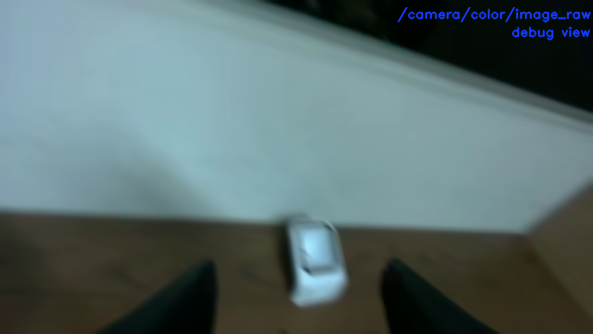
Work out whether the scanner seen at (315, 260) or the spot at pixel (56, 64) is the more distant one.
scanner seen at (315, 260)
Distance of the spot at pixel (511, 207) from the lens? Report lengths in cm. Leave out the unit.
78.8
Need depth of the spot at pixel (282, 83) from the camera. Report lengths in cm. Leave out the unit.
40.4
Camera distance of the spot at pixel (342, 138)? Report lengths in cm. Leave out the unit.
49.5
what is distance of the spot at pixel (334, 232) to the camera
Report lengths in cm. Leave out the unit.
54.2
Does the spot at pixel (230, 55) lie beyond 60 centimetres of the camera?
No
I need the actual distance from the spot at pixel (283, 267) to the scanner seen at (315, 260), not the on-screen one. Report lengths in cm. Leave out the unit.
7.6
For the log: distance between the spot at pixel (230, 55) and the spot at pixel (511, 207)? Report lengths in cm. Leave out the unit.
80.9
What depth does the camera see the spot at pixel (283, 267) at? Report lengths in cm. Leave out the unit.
55.3
